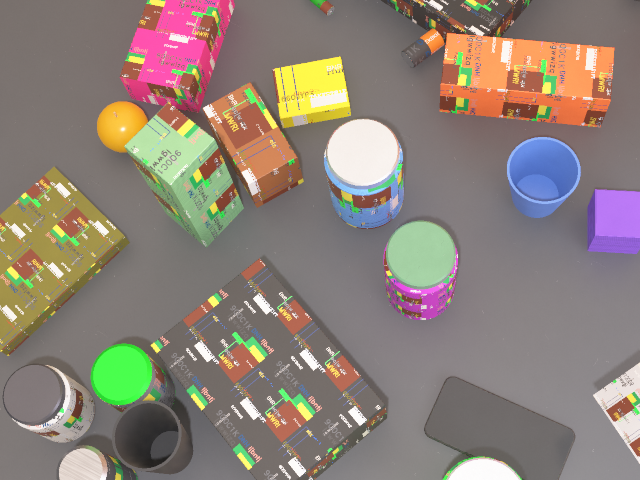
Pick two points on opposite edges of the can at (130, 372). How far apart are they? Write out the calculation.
Physical span ≈ 6.3 cm
Opposite edges: (128, 344), (134, 403)
Span in the image = sqrt((134 - 128)^2 + (403 - 344)^2) = 59 px
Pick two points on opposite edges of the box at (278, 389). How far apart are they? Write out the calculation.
Physical span ≈ 22.6 cm
Opposite edges: (207, 300), (335, 461)
Span in the image = sqrt((335 - 207)^2 + (461 - 300)^2) = 206 px
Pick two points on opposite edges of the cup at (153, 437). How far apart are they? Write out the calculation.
Physical span ≈ 7.9 cm
Opposite edges: (112, 437), (188, 437)
Span in the image = 188 - 112 = 76 px
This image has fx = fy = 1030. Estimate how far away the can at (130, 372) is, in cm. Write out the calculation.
Distance = focal length * physical span / span in the image = 1030 * 6.3 / 59 = 110.0 cm
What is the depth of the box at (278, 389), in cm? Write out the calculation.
Distance = focal length * physical span / span in the image = 1030 * 22.6 / 206 = 113.0 cm
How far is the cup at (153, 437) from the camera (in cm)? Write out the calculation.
Distance = focal length * physical span / span in the image = 1030 * 7.9 / 76 = 107.1 cm
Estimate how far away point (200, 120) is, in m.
1.319
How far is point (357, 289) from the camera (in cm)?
122.6
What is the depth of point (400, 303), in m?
1.162
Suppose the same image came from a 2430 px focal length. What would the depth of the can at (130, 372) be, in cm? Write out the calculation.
Distance = focal length * physical span / span in the image = 2430 * 6.3 / 59 = 259.5 cm
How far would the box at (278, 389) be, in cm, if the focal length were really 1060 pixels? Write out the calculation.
Distance = focal length * physical span / span in the image = 1060 * 22.6 / 206 = 116.3 cm
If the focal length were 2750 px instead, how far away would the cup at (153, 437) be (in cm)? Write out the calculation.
Distance = focal length * physical span / span in the image = 2750 * 7.9 / 76 = 285.9 cm
